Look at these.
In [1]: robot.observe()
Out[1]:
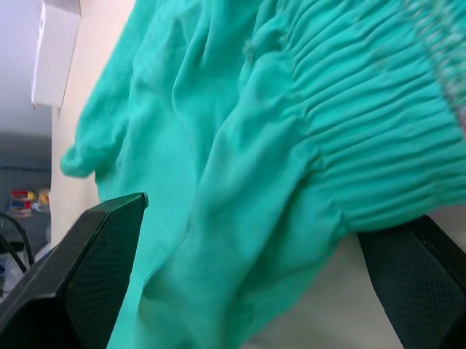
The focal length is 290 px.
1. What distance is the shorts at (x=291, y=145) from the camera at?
0.069 m
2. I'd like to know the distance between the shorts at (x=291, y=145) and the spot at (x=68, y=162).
0.229 m
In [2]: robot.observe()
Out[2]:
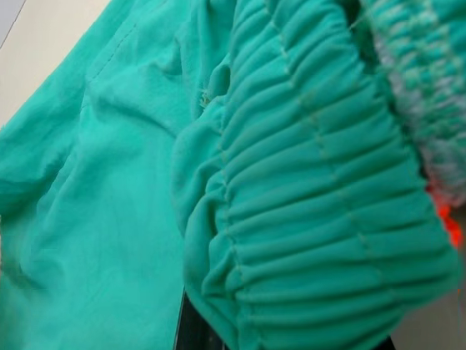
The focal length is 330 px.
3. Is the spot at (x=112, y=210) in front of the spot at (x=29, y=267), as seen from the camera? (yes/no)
yes
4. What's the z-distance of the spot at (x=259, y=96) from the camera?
0.060 m
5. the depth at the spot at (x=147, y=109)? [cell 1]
0.161 m
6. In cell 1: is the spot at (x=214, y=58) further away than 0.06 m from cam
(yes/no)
yes
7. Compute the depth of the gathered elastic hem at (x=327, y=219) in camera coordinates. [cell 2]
0.056 m
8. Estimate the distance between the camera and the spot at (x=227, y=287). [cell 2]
0.061 m
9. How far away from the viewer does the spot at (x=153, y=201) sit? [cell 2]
0.118 m
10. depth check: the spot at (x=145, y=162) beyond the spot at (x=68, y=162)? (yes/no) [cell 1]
no
